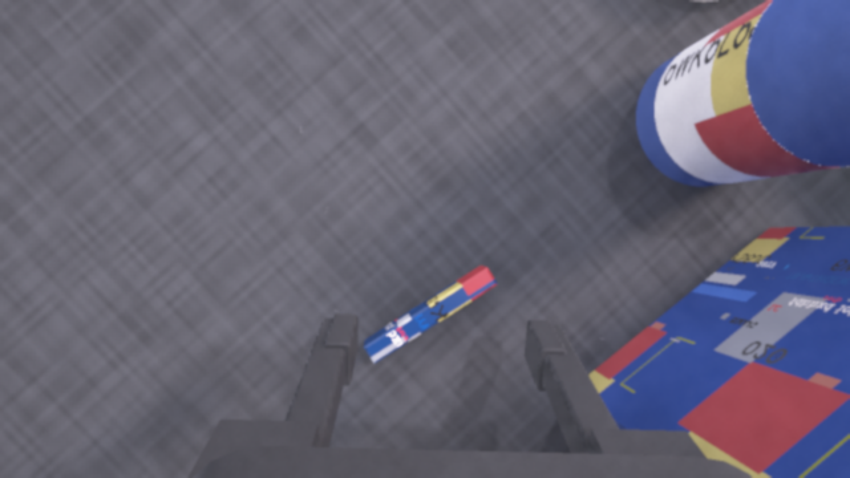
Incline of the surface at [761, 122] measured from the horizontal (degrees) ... 89 deg
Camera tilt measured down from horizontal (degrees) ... 85 deg
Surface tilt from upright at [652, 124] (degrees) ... 1 deg
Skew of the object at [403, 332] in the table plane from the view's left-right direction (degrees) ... 32 deg
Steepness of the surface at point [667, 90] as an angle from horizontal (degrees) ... 90 deg
